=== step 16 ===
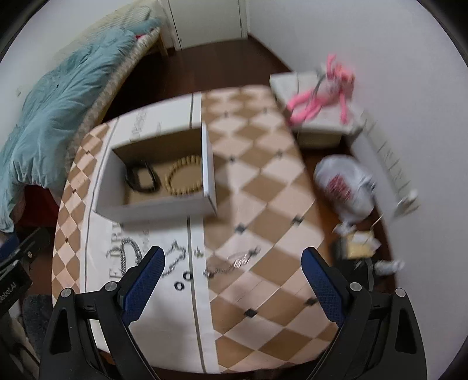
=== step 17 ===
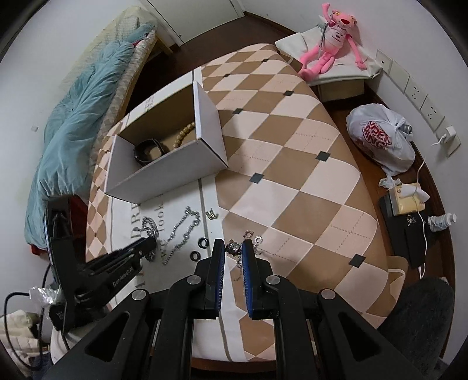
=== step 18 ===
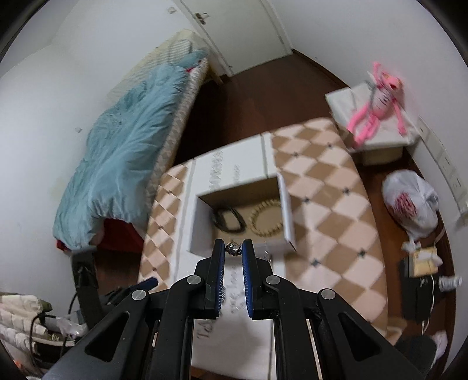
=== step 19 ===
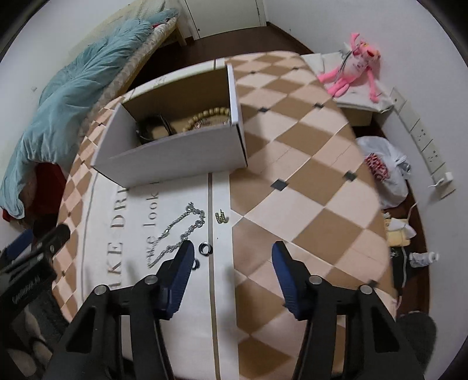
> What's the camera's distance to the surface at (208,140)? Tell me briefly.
Roughly 0.155 m from the viewpoint.
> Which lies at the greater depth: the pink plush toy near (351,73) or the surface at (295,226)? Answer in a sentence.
My answer is the pink plush toy near (351,73).
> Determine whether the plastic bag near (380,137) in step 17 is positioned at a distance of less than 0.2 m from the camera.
nope
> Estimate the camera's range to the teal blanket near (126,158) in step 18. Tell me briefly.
Depth: 0.568 m.
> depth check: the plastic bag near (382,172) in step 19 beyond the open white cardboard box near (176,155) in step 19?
yep
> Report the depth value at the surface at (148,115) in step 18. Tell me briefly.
0.771 m from the camera.
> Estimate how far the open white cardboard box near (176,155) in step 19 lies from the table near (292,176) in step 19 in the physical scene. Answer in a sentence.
They're about 0.124 m apart.
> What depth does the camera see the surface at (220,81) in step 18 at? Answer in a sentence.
The camera is 2.002 m from the surface at (220,81) in step 18.
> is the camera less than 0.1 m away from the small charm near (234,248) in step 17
nope
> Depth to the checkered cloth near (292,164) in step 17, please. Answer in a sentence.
The checkered cloth near (292,164) in step 17 sits about 0.199 m away.
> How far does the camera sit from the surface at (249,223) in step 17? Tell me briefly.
0.201 m or so.
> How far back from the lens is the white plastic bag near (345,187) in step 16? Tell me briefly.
0.541 m, roughly.
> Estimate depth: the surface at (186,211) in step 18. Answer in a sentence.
I'd say 0.466 m.
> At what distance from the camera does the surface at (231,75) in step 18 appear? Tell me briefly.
Looks like 2.038 m.
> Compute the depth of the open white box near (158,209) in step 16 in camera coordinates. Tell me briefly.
Estimated at 0.225 m.
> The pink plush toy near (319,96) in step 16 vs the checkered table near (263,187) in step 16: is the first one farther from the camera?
yep
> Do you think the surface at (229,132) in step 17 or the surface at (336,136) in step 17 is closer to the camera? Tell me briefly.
Going with the surface at (336,136) in step 17.
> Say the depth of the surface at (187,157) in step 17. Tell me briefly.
Depth: 0.194 m.
